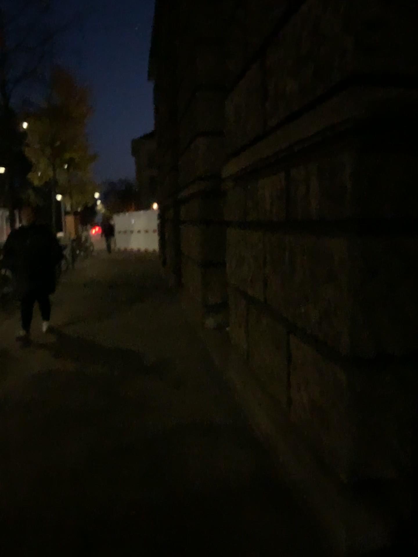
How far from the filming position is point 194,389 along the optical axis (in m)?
3.70

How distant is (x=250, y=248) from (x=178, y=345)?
2081 millimetres

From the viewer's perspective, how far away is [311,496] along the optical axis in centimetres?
208

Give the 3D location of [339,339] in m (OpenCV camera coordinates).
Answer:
(0.50, 0.25, 1.77)

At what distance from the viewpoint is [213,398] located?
3.51 meters

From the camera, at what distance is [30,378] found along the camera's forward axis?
412 centimetres

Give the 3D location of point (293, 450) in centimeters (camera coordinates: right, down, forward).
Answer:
(44, 90, 237)

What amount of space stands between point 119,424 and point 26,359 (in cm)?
205

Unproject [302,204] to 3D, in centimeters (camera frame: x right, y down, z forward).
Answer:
(44, -32, 218)

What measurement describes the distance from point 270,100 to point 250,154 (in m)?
0.34

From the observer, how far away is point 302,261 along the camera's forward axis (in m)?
2.19

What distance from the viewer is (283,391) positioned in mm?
2529

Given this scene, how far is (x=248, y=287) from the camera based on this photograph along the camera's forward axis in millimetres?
3236

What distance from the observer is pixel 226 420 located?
10.3ft

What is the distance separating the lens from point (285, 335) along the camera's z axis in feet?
8.04
